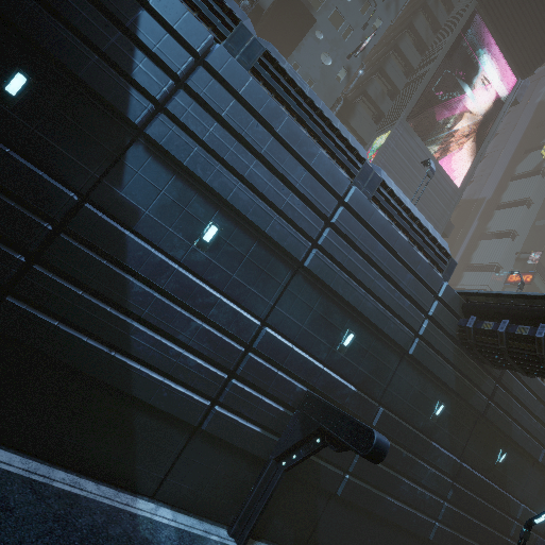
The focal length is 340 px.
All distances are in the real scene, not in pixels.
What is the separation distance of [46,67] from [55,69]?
0.19 meters

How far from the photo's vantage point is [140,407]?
9470mm

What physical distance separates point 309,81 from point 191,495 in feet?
88.8

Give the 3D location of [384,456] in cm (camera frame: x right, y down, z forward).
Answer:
(280, 462, 806)

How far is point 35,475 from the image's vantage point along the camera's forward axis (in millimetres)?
7892

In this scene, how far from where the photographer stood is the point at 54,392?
8.70 meters

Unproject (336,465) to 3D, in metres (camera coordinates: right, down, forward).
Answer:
(2.34, 7.10, 11.86)

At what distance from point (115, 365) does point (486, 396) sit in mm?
16165

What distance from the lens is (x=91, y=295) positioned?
9069mm

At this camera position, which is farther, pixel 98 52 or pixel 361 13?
pixel 361 13

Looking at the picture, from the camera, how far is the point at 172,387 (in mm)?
9615

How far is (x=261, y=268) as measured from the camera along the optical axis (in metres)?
11.0

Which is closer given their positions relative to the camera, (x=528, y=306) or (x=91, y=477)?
(x=91, y=477)

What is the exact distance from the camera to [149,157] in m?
9.74

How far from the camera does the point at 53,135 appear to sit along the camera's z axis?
29.1ft

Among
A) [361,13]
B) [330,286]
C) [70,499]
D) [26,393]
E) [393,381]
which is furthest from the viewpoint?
[361,13]

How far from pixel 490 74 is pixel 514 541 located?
52974 mm

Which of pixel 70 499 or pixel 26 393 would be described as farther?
pixel 26 393

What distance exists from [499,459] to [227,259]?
16874mm

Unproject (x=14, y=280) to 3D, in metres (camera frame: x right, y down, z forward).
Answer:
(-6.25, 0.25, 8.65)

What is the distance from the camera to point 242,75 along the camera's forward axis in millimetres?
10636

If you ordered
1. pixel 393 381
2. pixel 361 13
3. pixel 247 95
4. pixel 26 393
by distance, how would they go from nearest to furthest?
pixel 26 393
pixel 247 95
pixel 393 381
pixel 361 13

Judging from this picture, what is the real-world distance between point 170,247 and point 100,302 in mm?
2327
